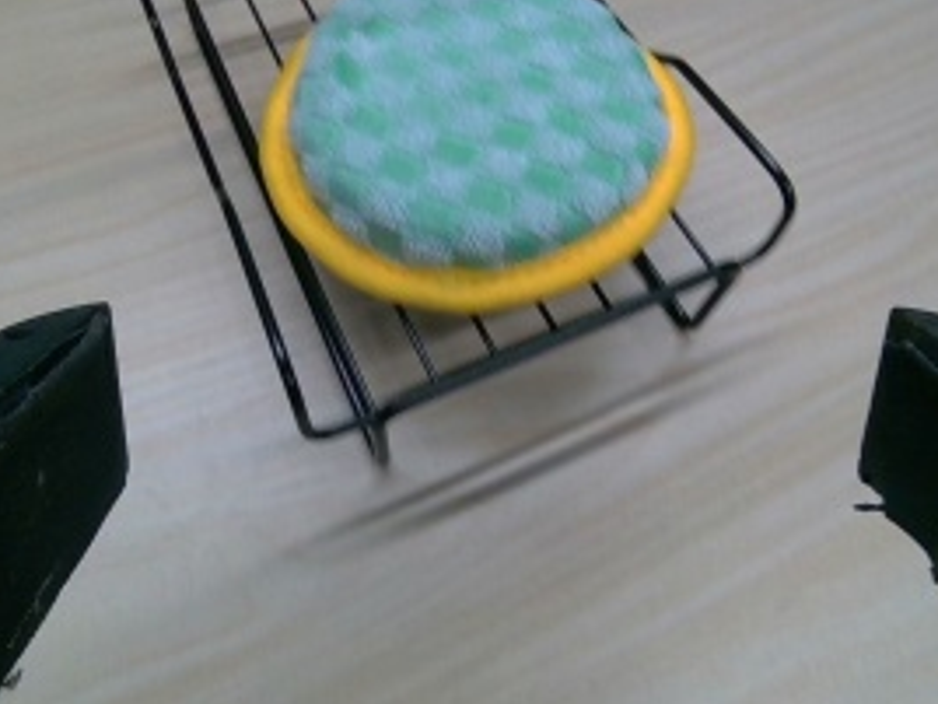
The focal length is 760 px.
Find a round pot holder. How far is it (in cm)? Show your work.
Location: (477, 141)
Edge pixels: (295, 51), (652, 230)
Size in the image = sqrt((652 - 295)^2 + (230 - 51)^2) = 399 px
True size ≈ 11.4 cm
Distance = focal length * true size / size in the image = 760 * 11.4 / 399 = 21.7 cm
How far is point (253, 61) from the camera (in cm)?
29.9
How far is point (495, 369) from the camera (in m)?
0.197
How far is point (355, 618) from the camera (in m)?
0.201
